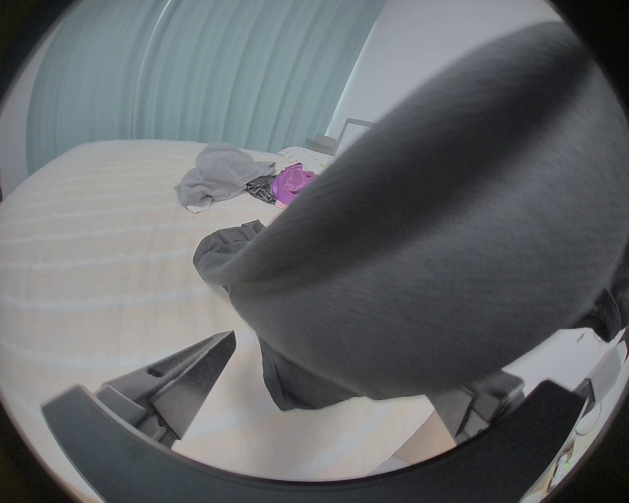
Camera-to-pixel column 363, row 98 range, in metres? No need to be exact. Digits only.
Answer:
1.02
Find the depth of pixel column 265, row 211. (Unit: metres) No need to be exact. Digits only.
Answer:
0.42
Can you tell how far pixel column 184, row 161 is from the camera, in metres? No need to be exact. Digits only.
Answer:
0.51
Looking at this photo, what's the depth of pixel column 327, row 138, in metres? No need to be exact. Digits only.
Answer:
1.38
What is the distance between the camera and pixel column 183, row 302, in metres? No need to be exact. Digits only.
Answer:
0.17
